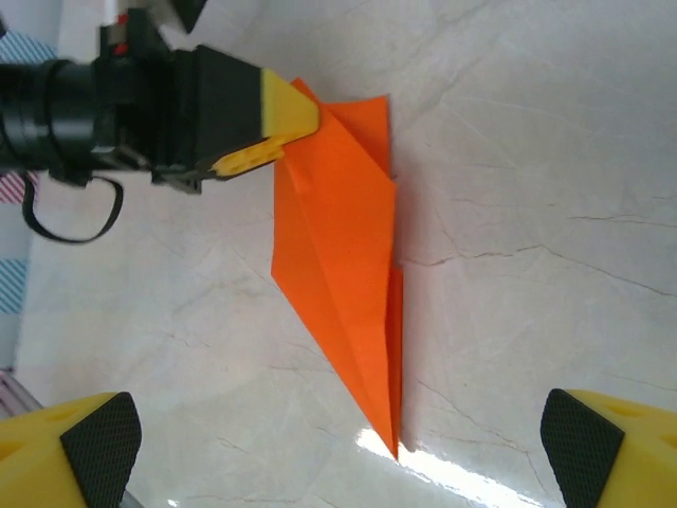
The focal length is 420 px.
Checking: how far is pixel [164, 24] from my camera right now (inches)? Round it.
Approx. 9 inches
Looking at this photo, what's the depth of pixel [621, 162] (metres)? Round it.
Approx. 0.16 metres
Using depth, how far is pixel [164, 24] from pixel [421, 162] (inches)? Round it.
Approx. 6 inches
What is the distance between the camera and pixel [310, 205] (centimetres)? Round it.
Approx. 23 centimetres
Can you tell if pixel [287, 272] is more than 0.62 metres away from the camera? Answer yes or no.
No
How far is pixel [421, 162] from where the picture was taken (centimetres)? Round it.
Approx. 21 centimetres
